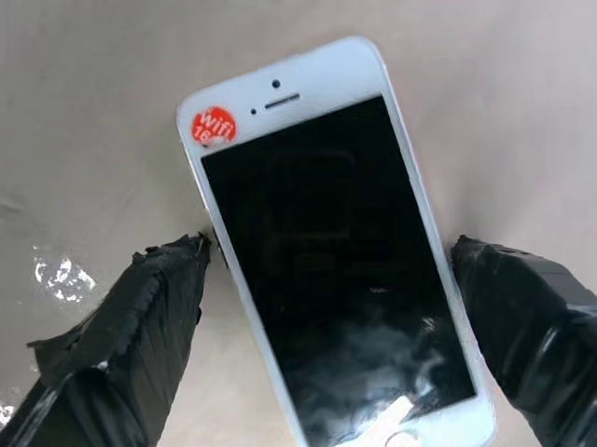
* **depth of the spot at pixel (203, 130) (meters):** 0.097
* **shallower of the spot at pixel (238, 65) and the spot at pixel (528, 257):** spot at pixel (528, 257)
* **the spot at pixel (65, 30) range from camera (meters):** 0.100
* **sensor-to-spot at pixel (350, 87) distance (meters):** 0.097
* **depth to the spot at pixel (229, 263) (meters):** 0.098
